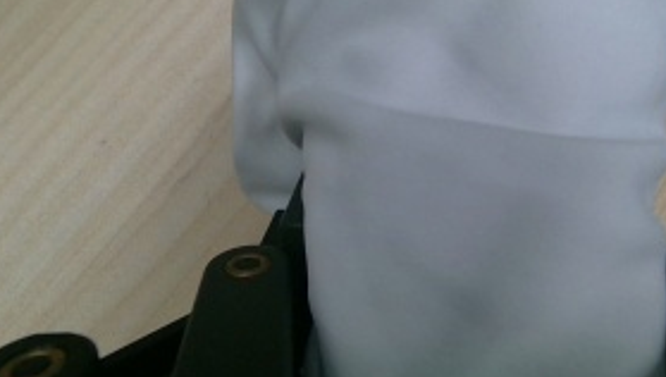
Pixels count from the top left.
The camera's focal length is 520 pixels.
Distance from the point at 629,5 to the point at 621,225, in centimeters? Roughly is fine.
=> 3 centimeters
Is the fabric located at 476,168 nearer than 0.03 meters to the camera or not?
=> No
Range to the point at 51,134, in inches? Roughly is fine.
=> 6 inches
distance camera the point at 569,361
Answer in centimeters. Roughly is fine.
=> 6 centimeters
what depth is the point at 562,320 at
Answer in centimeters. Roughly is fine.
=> 6 centimeters
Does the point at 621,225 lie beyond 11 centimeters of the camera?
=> No
